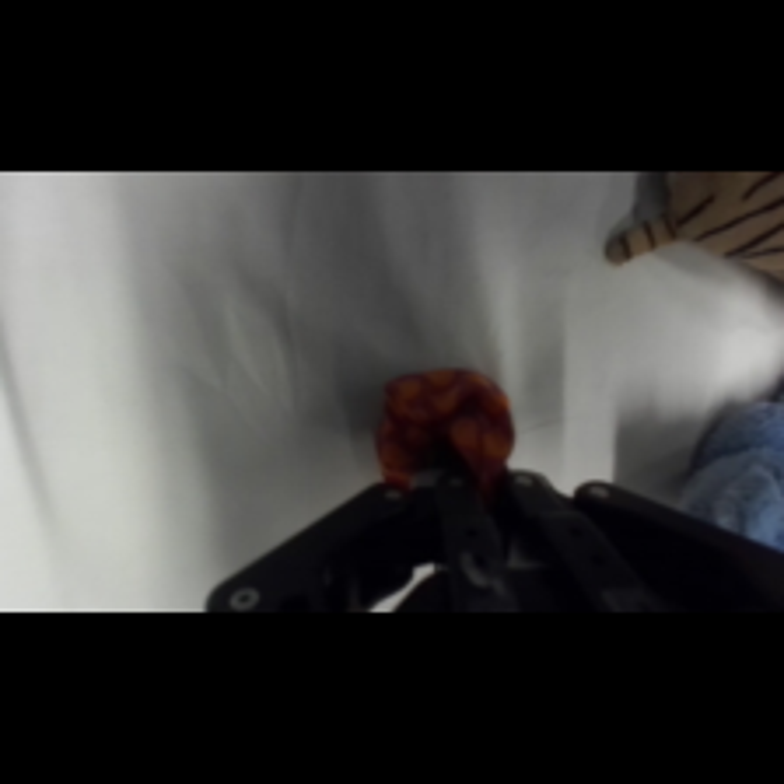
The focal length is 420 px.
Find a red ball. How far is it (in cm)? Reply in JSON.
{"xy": [446, 425], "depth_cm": 14.0}
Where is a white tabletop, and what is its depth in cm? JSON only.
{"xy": [194, 351], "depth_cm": 15.2}
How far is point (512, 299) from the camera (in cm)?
16.8
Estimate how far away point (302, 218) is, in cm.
14.9
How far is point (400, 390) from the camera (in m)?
0.147
